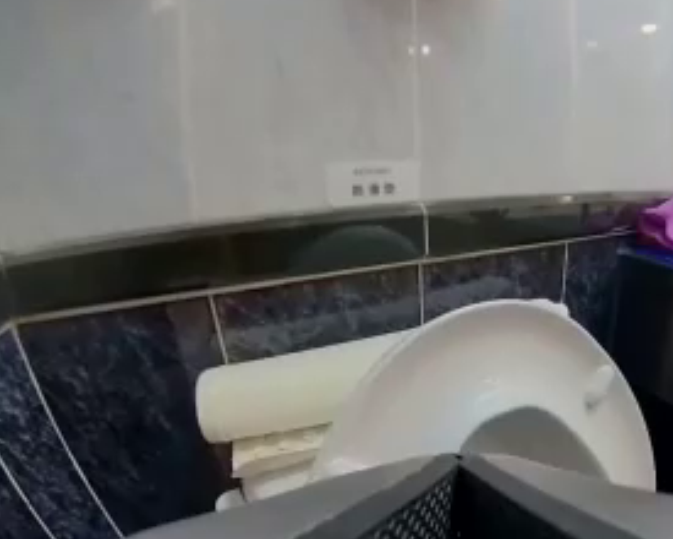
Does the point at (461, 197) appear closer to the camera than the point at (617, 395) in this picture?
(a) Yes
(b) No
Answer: (b)
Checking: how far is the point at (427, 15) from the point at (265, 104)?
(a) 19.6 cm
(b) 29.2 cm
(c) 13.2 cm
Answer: (a)
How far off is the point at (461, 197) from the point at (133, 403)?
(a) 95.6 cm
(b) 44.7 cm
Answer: (b)
